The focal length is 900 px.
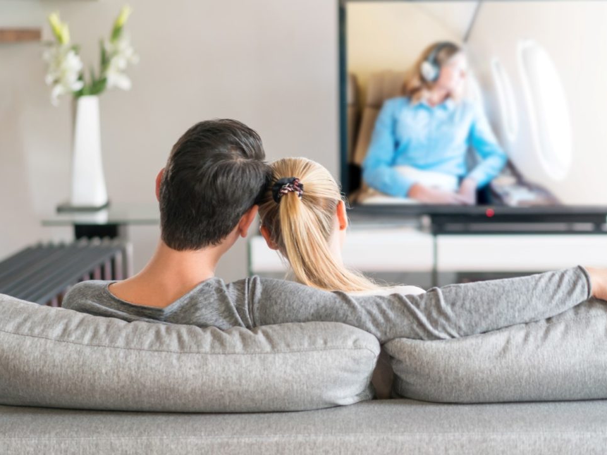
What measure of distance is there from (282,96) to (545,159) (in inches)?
47.3

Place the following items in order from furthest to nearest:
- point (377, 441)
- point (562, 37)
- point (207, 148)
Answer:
1. point (562, 37)
2. point (207, 148)
3. point (377, 441)

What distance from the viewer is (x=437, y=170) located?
12.4ft

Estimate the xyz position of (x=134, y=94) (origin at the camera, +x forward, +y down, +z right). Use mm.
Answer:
(4147, -606, -767)

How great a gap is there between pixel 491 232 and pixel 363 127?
2.28 feet

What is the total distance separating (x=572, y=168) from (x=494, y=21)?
2.27 ft

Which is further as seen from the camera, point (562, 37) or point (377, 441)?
point (562, 37)

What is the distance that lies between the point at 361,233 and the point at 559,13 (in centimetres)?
121

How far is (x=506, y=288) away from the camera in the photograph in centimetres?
131

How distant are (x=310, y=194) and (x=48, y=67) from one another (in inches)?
114

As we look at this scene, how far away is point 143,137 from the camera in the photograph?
13.7ft

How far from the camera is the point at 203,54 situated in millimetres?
4094

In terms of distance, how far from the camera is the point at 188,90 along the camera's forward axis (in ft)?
13.5

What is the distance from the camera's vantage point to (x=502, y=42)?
146 inches

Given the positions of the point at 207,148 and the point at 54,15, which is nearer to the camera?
the point at 207,148

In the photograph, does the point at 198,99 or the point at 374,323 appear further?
the point at 198,99

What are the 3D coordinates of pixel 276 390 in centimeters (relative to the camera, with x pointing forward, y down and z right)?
(122, 22, -4)

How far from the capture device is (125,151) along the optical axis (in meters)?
4.19

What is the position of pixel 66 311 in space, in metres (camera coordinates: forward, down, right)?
(1.32, 0.12, -0.34)

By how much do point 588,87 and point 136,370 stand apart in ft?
9.59

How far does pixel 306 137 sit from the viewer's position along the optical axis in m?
4.11

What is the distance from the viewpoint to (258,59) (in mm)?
4075

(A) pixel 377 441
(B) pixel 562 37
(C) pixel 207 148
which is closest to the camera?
(A) pixel 377 441
